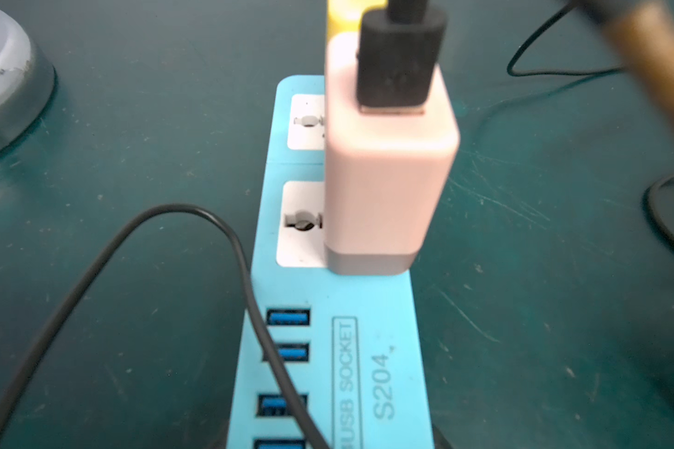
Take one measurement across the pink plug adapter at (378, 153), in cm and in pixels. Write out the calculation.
Real span ≈ 2.5 cm
Endpoints: (325, 153), (454, 154)
Apparent span = √((454 - 325)² + (154 - 153)²) = 129 px
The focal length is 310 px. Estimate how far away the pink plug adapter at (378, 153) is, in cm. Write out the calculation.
Depth = focal length · real span / apparent span = 310 · 2.5 / 129 = 6.0 cm
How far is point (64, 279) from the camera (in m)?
0.120
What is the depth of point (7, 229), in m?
0.132
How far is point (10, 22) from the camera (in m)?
0.180
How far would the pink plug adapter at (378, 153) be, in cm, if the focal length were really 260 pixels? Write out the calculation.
Depth = focal length · real span / apparent span = 260 · 2.5 / 129 = 5.0 cm
